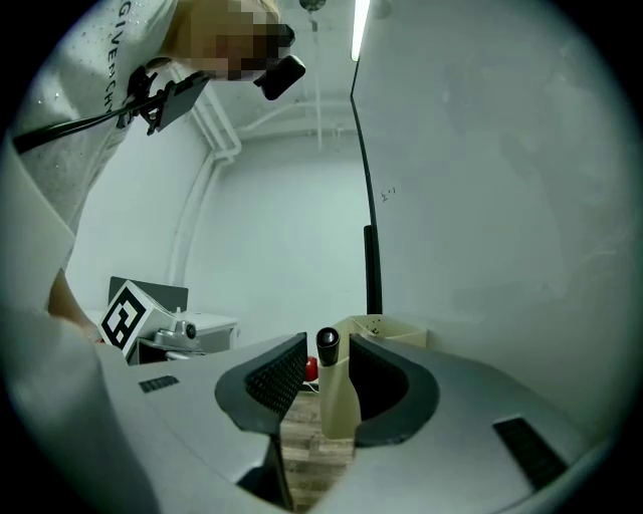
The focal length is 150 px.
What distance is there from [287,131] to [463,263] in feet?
9.019

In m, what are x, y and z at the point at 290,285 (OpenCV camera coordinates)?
(-0.351, 0.330, 1.598)

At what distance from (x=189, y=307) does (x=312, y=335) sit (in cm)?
148.5

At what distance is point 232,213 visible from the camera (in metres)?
1.804

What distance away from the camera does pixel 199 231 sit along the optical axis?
62.61 inches

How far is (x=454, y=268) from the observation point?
102mm

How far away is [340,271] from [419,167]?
59.60 inches

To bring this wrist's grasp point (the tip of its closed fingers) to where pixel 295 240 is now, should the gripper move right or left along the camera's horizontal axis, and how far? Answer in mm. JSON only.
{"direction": "left", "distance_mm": 307}

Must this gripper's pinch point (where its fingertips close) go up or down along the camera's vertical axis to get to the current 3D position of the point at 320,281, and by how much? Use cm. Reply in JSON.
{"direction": "down", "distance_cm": 23.1}

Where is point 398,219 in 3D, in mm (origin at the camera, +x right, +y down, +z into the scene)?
(103, -49, 194)

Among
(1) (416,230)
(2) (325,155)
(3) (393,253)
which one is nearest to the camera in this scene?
(1) (416,230)

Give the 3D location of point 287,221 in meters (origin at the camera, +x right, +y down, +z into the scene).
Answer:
(-0.424, -0.403, 1.759)

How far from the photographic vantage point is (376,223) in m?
0.268

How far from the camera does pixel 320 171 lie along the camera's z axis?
6.326ft

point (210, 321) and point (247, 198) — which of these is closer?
point (210, 321)

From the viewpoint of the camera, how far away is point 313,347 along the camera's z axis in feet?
4.798

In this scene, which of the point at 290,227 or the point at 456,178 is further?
the point at 290,227

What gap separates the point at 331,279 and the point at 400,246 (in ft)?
4.747

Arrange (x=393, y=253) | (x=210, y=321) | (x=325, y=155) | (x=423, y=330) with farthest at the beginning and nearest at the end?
(x=325, y=155) → (x=210, y=321) → (x=393, y=253) → (x=423, y=330)

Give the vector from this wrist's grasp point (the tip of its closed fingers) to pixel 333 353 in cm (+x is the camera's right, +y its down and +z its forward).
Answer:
(1.5, 2.7, 0.3)

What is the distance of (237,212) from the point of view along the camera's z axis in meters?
1.805

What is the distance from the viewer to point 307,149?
2.043 m

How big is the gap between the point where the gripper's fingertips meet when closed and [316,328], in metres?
1.574

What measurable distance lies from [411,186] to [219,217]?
7.461 feet

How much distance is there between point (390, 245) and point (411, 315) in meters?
0.106

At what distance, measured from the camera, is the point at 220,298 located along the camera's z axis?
1.564m

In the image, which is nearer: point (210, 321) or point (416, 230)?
point (416, 230)
